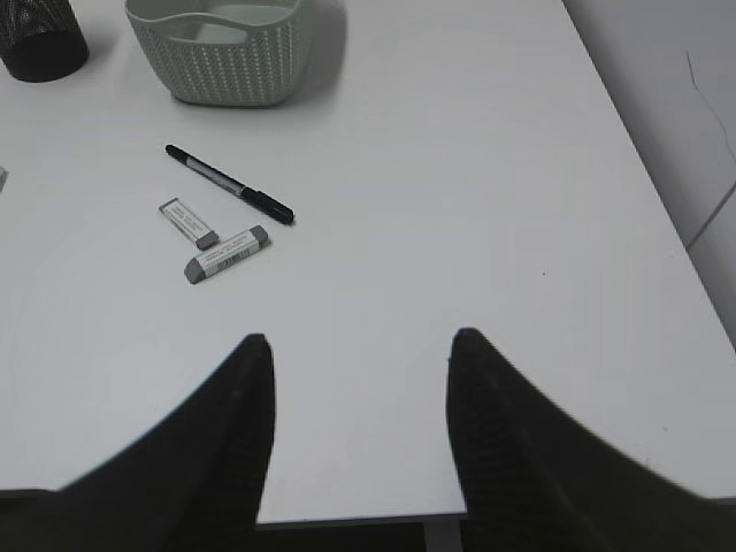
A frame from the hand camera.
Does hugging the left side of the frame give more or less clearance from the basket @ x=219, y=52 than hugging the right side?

less

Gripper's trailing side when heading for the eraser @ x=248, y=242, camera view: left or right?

right

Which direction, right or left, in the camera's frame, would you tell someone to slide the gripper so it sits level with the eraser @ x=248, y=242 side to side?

left

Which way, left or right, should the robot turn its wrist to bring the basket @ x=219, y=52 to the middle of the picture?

left

